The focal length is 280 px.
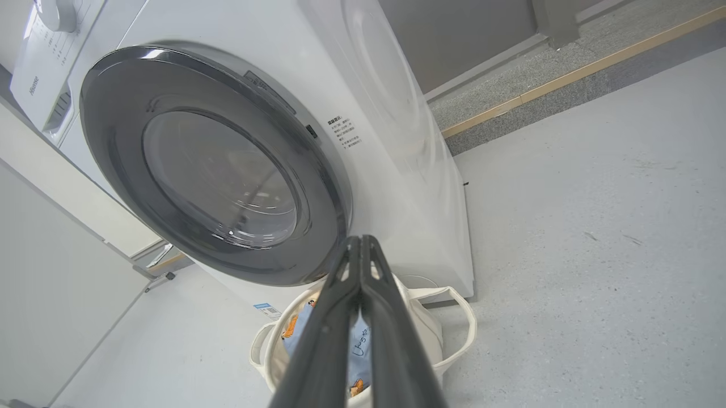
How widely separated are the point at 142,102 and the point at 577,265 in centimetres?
81.7

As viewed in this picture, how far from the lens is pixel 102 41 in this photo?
39.4 centimetres

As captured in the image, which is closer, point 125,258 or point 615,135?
point 615,135

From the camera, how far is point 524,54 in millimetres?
1093

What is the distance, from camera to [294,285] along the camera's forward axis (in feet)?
1.993

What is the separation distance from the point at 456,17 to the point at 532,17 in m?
0.287

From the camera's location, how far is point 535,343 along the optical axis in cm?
48.0

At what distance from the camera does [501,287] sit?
59.5cm

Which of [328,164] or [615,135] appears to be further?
[615,135]

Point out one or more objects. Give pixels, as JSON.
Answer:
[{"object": "control dial", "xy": [55, 12]}]

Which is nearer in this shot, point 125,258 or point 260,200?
point 260,200

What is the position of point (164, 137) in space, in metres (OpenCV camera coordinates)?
(-0.349, -0.116, 0.493)

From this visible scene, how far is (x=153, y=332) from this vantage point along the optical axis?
1533 mm

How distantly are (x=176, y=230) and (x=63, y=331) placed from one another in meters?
1.724

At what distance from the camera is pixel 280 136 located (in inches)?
14.62

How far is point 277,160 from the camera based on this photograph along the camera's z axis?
42.1 centimetres

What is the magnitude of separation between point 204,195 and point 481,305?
63.2 centimetres

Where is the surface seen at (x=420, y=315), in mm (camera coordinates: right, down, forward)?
(105, 196, 484)
